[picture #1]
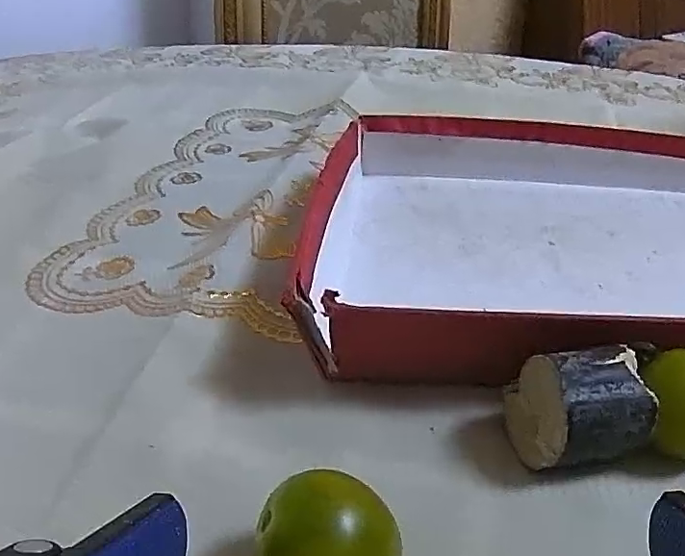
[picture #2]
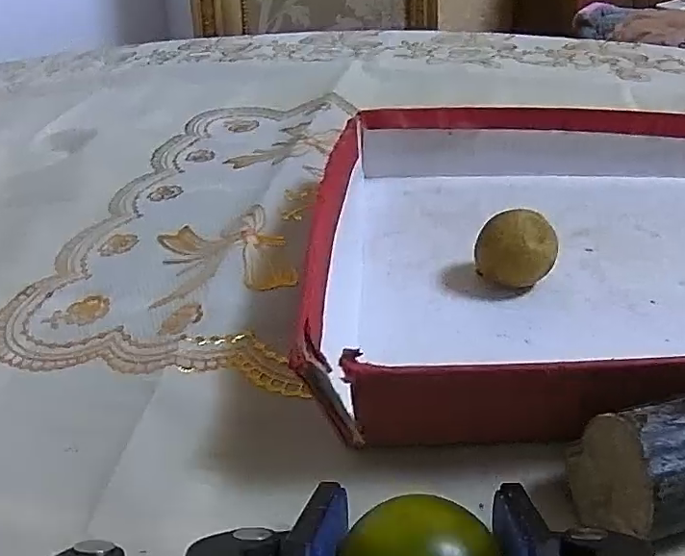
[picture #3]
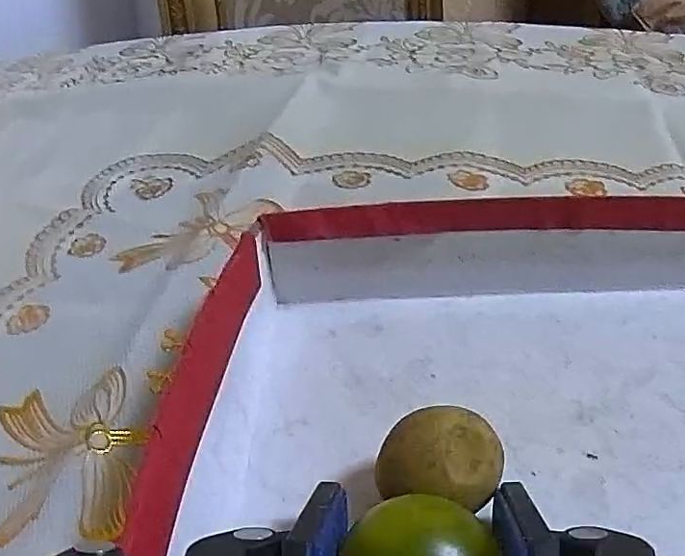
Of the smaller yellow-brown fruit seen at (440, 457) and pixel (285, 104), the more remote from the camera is pixel (285, 104).
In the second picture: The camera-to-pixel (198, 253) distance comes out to 30.2 cm.
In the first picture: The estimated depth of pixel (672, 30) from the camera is 137.5 cm.
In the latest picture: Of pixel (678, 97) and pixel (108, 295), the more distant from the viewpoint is pixel (678, 97).
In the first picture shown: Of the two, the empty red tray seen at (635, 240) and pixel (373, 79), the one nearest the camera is the empty red tray seen at (635, 240).
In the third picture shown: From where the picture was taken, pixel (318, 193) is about 32.0 cm away.
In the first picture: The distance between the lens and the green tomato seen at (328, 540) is 15.0 cm.
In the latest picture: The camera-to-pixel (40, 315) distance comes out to 26.1 cm.
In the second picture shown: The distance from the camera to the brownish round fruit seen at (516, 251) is 25.0 cm.
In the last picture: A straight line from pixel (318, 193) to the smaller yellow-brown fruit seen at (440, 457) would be 18.4 cm long.
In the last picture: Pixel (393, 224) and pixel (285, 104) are 20.6 cm apart.
